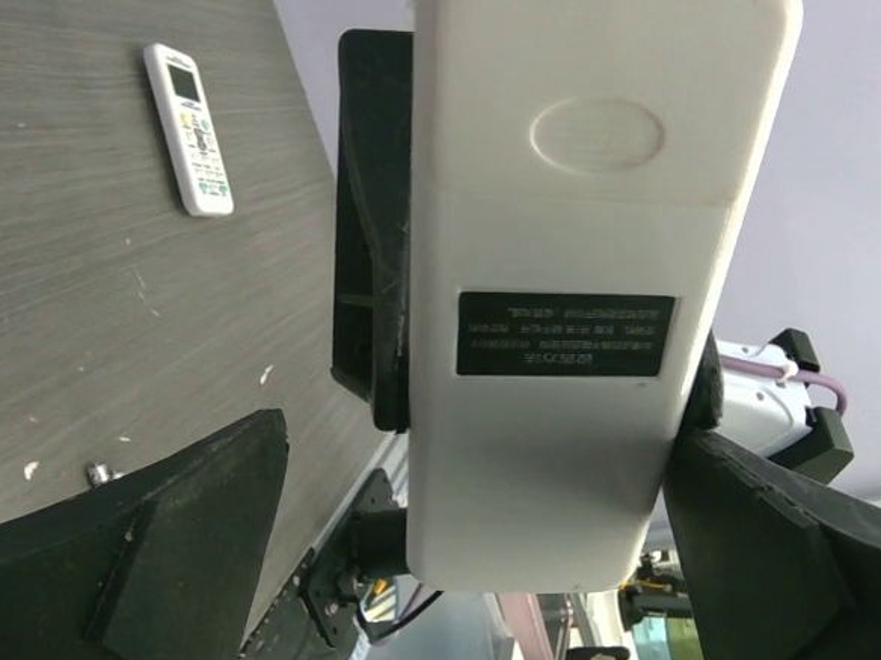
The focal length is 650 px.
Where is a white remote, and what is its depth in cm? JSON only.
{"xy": [172, 70], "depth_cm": 50.2}
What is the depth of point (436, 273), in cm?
9.9
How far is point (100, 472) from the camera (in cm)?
38.0
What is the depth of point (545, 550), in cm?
13.6
